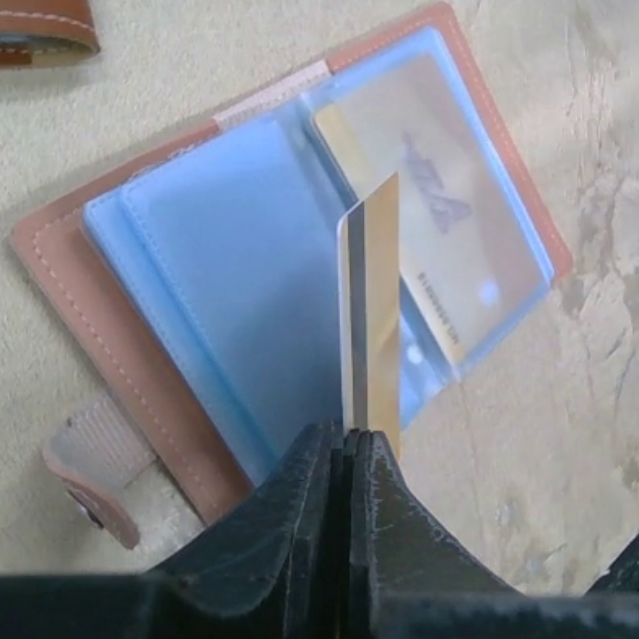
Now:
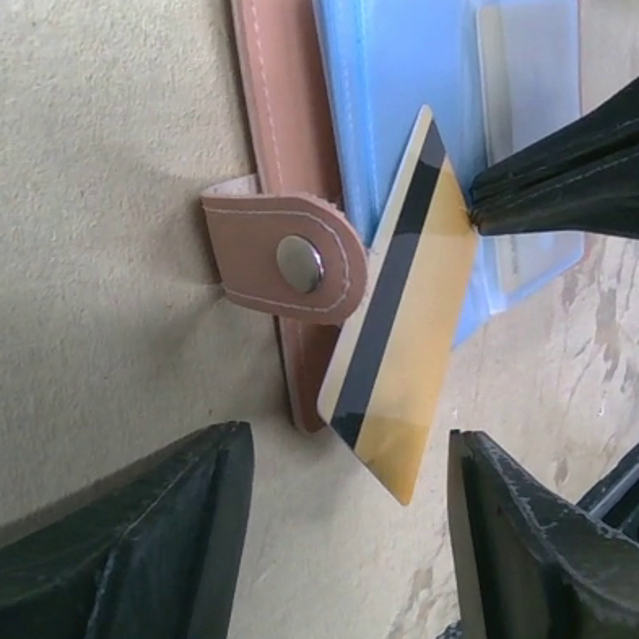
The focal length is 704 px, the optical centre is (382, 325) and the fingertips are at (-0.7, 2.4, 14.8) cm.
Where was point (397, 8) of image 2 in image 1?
[188, 190]
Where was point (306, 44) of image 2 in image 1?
[98, 267]
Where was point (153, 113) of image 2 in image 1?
out of view
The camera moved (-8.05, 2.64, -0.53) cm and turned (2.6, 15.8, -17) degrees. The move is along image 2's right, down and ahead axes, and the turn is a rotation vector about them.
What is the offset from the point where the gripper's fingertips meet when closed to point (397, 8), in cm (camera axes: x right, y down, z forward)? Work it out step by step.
In image 1: (188, 190)
Lens distortion: small
Without the rotation = (188, 190) rotated by (-2.6, -15.8, 17) degrees = (14, 122)
Parallax in x = 14 − 397 = -383 px
Pixels from centre = 14 − 382 = -368 px
Depth = (focal length × move right − pixels from centre × move ahead) / parallax = (704 × (-8.05) − (-368) × (-0.53)) / (-383) = (-5667.2 − 195.04) / (-383) = -5862.24 / (-383) = 15.3 cm
Right of the camera = (x − centre x) × depth / focal length = (397 − 382) × 15.3 / 704 = 0.3 cm
Down from the camera = (y − centre y) × depth / focal length = (8 − 325) × 15.3 / 704 = -6.9 cm
Offset = (right, down, depth) − fingertips = (0.3, -6.9, 15.3) − (-0.7, 2.4, 14.8) = (1.0, -9.3, 0.5) cm
If I closed now, would that point be between the fingertips? no
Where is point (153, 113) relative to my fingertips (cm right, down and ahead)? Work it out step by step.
In image 1: out of view, so can't triangulate
Depth ≈ 12.9 cm
Right of the camera = (x − centre x) × depth / focal length = (153 − 382) × 12.9 / 704 = -4.2 cm
Down from the camera = (y − centre y) × depth / focal length = (113 − 325) × 12.9 / 704 = -3.9 cm
Offset = (right, down, depth) − fingertips = (-4.2, -3.9, 12.9) − (-0.7, 2.4, 14.8) = (-3.5, -6.3, -1.9) cm
If I closed now, would that point be between the fingertips? no
